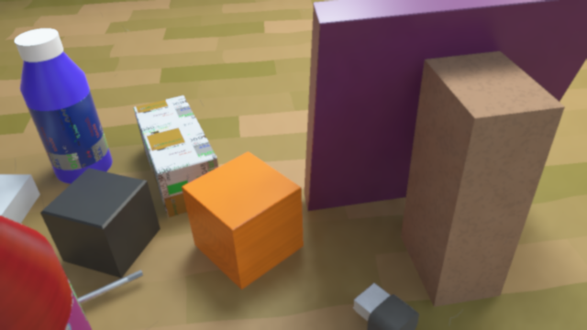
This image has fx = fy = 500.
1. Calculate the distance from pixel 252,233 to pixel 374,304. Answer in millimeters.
85
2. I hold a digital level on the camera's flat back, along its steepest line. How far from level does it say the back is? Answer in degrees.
52
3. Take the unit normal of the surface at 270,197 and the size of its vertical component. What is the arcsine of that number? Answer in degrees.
90
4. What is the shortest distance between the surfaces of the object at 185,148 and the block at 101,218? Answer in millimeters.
13
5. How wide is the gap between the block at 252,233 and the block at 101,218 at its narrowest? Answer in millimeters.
32
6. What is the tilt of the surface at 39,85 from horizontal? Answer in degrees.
65
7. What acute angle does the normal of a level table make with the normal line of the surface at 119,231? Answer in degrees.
90
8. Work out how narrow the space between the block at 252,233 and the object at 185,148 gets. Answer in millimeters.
24
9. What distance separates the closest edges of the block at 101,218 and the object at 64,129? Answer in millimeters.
52
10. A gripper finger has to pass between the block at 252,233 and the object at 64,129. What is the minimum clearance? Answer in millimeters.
127
